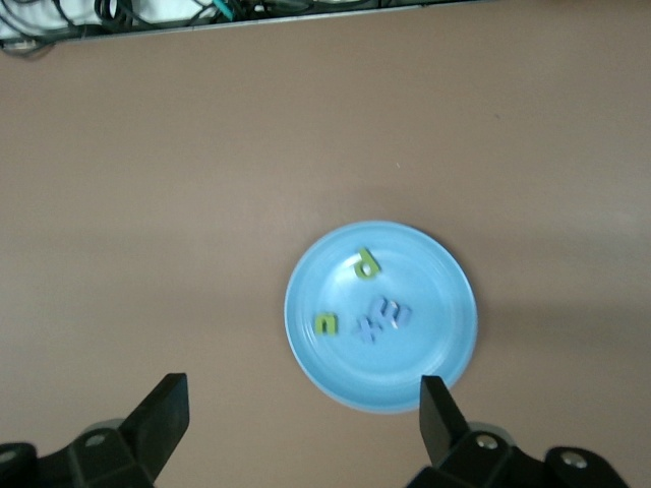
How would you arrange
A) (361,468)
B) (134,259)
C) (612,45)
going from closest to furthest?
(612,45) < (361,468) < (134,259)

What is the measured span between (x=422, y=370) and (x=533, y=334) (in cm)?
11.9

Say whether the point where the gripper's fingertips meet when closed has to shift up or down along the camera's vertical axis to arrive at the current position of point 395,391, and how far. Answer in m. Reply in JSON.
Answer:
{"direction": "down", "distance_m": 0.091}

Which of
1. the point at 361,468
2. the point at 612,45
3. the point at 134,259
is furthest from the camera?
the point at 134,259

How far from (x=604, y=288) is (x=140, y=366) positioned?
0.543 metres

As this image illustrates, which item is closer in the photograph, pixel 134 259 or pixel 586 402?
pixel 586 402

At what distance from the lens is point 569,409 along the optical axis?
1.308ft

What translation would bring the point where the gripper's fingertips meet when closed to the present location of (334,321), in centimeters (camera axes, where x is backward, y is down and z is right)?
(-27.7, 2.0, 1.6)

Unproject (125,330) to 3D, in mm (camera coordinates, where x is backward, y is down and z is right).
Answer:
(-511, 108, -265)

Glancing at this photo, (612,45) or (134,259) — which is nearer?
(612,45)

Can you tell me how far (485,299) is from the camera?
412mm

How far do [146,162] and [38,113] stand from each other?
18.2 centimetres

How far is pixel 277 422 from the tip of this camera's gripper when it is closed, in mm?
343

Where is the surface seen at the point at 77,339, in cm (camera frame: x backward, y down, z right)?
(-52.9, 12.3, -34.0)

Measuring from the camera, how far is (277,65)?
17.79 inches

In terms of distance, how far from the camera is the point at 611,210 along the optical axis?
38.3 cm

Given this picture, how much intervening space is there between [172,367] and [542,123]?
0.509m

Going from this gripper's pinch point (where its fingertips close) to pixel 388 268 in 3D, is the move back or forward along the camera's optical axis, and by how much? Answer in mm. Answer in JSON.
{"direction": "forward", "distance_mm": 265}

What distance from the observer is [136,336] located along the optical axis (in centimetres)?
50.8

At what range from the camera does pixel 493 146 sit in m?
0.404

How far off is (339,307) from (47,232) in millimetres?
414

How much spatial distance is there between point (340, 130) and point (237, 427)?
1.232ft

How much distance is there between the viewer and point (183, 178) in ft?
1.587

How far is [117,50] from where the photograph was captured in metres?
0.497

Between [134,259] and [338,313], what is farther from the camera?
[134,259]

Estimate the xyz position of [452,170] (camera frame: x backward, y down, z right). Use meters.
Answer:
(-0.414, -0.082, 0.130)

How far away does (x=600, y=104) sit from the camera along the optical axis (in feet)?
1.250
